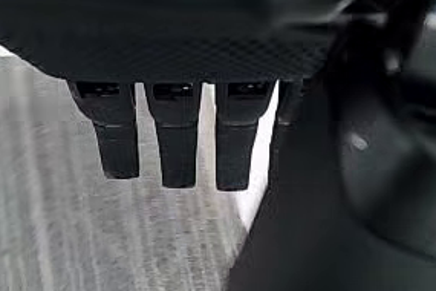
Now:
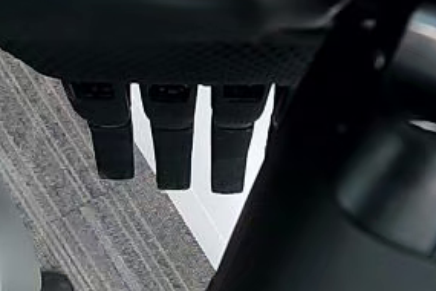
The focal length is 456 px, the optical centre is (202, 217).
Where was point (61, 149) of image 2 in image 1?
[196, 286]
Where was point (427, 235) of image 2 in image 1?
moved
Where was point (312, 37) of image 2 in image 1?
on the gripper
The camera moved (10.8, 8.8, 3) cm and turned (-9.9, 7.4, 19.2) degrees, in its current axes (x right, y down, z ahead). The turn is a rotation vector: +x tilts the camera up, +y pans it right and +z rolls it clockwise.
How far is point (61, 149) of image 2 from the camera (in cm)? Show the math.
In image 1: (196, 286)
Lens distortion: small
Without the rotation = (196, 286) rotated by (9.9, -7.4, -19.2) degrees = (148, 216)
Disparity in x = 148 − 61 = 87 px
Pixels from centre = 148 − 202 = -54 px
Depth = (focal length × move right − pixels from centre × move ahead) ÷ disparity = (456 × 10.8 − (-54) × 3) ÷ 87 = (4924.8 − (-162)) ÷ 87 = 5086.8 ÷ 87 = 58.5 cm
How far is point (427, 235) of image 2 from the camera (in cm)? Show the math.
In image 1: it moved, so can't triangulate
Estimated depth ≈ 4.0 cm
